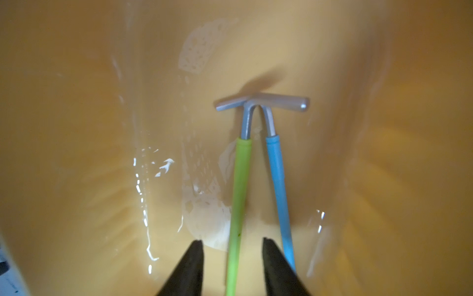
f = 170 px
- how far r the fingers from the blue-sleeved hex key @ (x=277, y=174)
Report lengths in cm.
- 4.6 centimeters
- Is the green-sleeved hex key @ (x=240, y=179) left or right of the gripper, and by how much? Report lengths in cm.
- 0.4 centimeters right
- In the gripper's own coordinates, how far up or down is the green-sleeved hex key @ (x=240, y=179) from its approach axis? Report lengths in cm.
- 3.1 centimeters up
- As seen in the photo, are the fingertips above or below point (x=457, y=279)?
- above
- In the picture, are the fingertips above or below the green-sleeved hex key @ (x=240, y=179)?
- below
